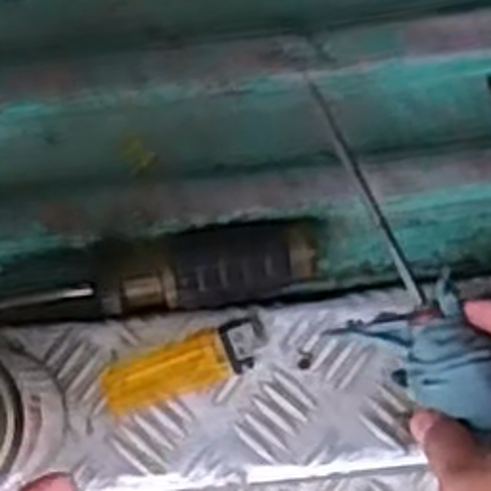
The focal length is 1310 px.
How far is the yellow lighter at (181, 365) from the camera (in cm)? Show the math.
Edge pixels: (100, 395), (264, 340)
True span ≈ 8.3 cm
Span in pixels = √((264 − 100)² + (395 − 340)²) = 173 px
Distance = focal length × true span / span in pixels = 1310 × 8.3 / 173 = 62.8 cm
